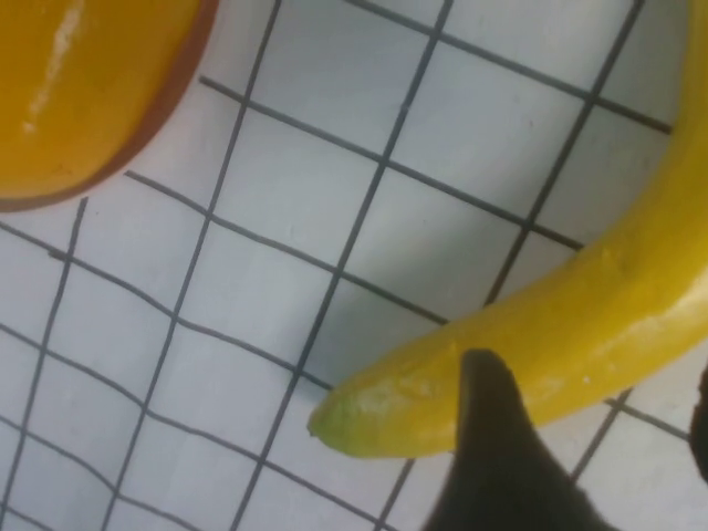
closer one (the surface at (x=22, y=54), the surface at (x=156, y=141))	the surface at (x=22, y=54)
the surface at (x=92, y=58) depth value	0.173 m
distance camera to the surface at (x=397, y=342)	0.225 m
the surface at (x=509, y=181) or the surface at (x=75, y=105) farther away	the surface at (x=509, y=181)
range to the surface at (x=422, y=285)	0.218 m
